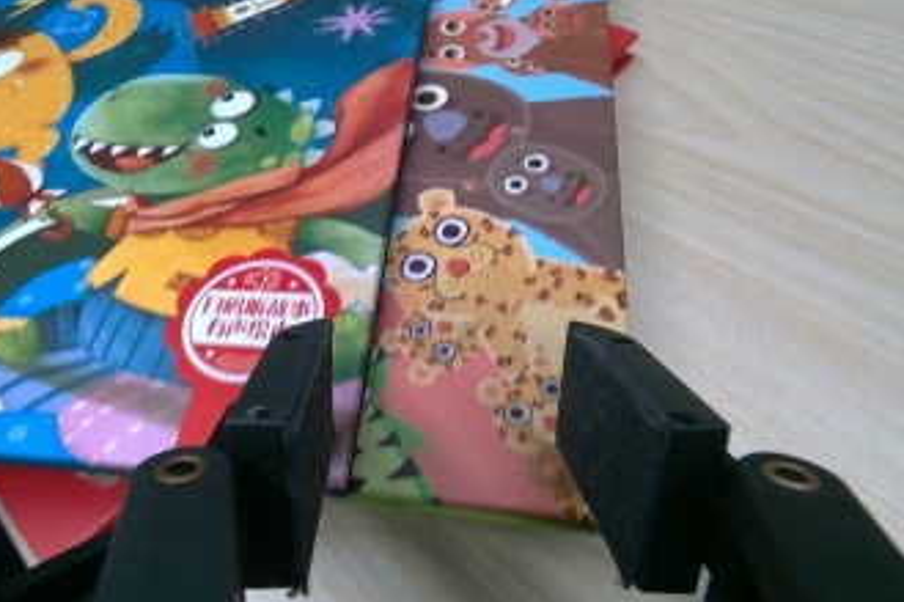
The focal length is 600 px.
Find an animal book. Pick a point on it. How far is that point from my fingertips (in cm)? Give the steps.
Where the fingertips would meet: at (436, 356), depth ≈ 11.2 cm
Animal book: at (504, 259), depth ≈ 13.8 cm
Forward = object depth − fingertip depth = 13.8 − 11.2 = 2.6 cm
Right of the fingertips ≈ 1.8 cm
Down from the fingertips ≈ -2.1 cm
Distance = √(forward² + right² + down²) = √(2.6² + 1.8² + (-2.1)²) = 3.8 cm
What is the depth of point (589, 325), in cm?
9.2
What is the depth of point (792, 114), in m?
0.20
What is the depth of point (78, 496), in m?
0.15
